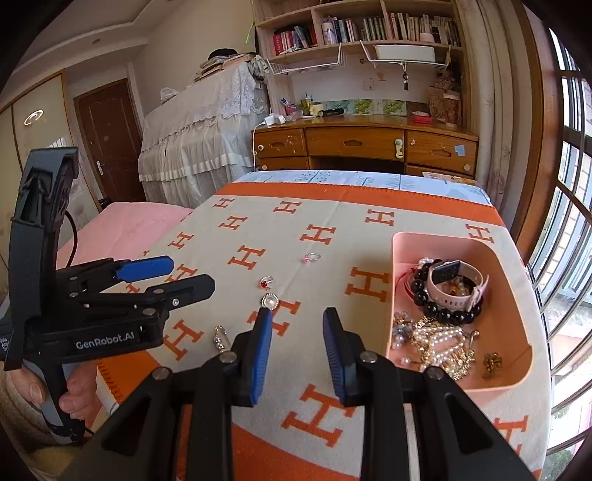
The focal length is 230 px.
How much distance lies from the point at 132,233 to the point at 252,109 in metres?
1.018

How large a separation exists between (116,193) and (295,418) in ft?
11.580

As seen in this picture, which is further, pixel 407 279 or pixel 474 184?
pixel 474 184

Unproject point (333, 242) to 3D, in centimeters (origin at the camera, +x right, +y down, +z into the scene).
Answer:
(5.2, -1.8, 31.5)

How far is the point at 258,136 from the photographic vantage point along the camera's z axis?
1142mm

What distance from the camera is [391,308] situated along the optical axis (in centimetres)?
16.3

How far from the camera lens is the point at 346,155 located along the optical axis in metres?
1.000

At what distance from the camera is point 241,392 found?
2.54 inches

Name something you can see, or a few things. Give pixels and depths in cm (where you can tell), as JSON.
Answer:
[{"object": "pale pink watch", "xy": [459, 285], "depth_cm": 20.2}, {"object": "black bead bracelet", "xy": [440, 310]}]

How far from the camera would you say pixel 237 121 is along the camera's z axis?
119.0 cm

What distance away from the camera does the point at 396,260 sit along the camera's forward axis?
0.821 ft

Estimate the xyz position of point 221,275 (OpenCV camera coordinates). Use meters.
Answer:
(-0.103, 0.028, 0.297)

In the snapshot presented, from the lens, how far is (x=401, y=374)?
0.230ft

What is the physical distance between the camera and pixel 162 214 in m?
0.888

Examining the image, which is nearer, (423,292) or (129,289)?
(423,292)

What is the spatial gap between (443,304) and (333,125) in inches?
39.68

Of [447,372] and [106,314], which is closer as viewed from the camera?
[106,314]

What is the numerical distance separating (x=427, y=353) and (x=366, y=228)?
215 millimetres
